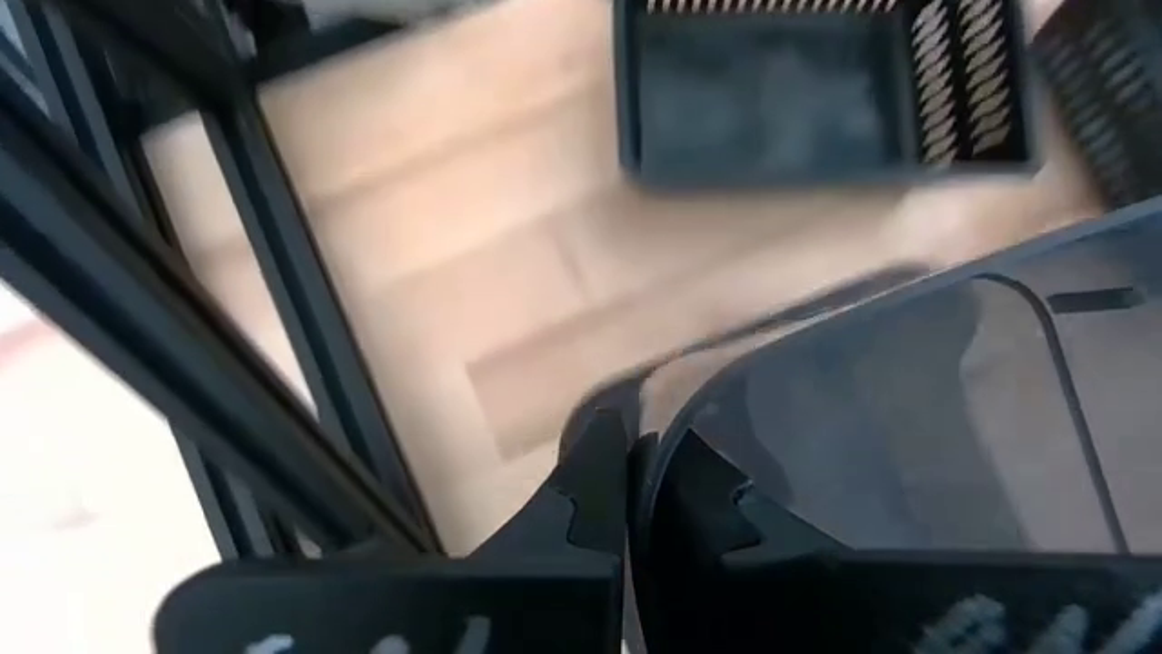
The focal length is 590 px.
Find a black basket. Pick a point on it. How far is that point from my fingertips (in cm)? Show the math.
Where the fingertips would meet: at (634, 431), depth ≈ 10.9 cm
Black basket: at (785, 91), depth ≈ 26.8 cm
Forward = object depth - fingertip depth = 26.8 - 10.9 = 15.9 cm
Right of the fingertips ≈ 8.5 cm
Down from the fingertips ≈ -12.8 cm
Distance = √(forward² + right² + down²) = √(15.9² + 8.5² + (-12.8)²) = 22.1 cm
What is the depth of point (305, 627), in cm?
3.5
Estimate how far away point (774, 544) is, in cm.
6.0
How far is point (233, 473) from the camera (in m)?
0.157
